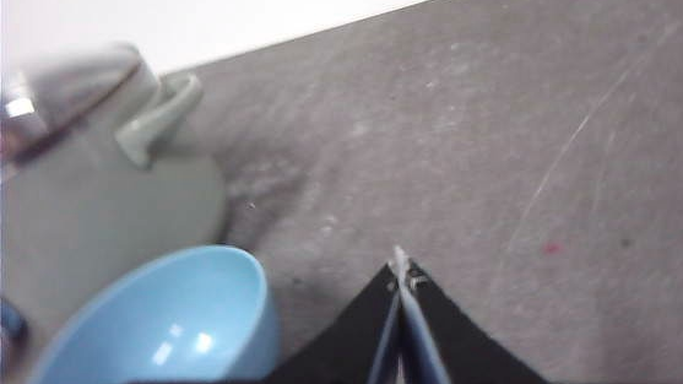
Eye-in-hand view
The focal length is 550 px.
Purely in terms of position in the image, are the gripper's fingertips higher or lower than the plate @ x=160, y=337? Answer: higher
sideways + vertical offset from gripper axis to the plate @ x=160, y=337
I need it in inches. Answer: left 5.3, down 5.0
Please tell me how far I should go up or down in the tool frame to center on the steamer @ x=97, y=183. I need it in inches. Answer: down 1.8
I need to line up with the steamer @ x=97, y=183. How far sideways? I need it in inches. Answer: left 6.5
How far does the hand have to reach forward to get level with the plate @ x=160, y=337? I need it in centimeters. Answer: 14.0
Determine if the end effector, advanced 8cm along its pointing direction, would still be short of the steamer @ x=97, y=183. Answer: yes
